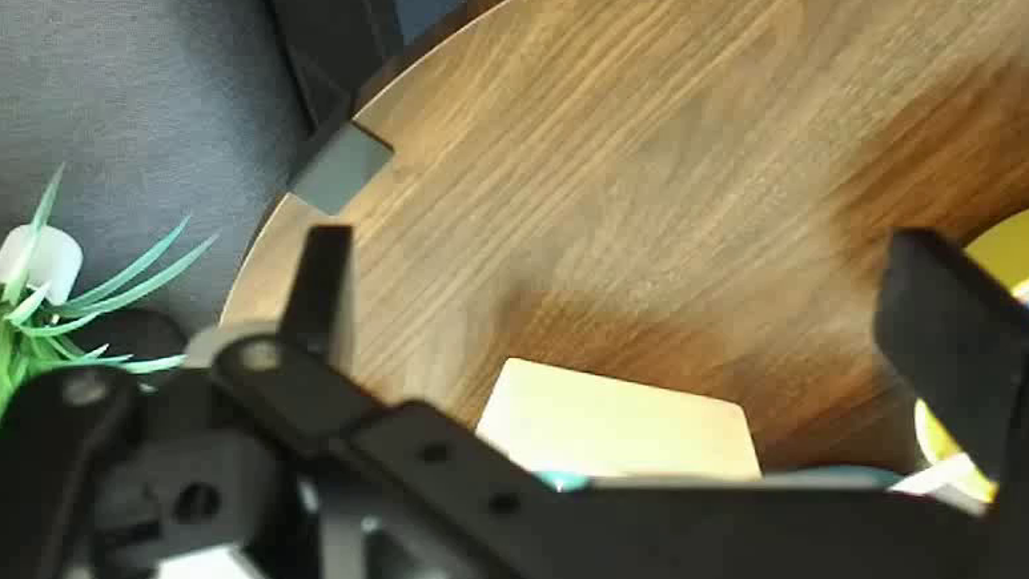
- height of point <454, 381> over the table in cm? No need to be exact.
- It's 0 cm up.
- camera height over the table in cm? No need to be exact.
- It's 36 cm up.
